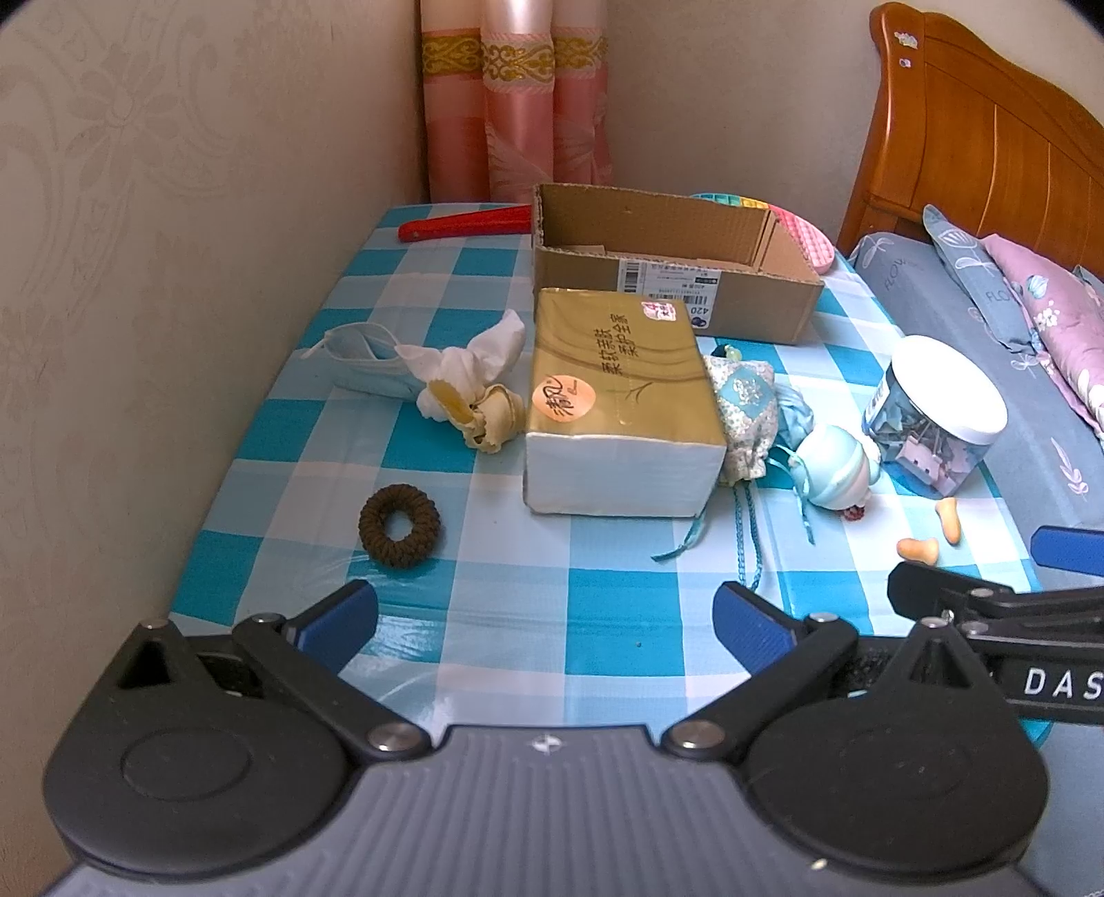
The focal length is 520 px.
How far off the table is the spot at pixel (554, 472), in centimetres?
3.4
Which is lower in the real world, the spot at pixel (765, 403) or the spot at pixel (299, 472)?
spot at pixel (299, 472)
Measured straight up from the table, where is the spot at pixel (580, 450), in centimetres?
4.9
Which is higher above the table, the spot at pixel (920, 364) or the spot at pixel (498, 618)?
spot at pixel (920, 364)
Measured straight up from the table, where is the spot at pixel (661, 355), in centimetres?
6.0
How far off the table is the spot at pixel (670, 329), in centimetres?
5.9
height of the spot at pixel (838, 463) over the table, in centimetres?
3.9
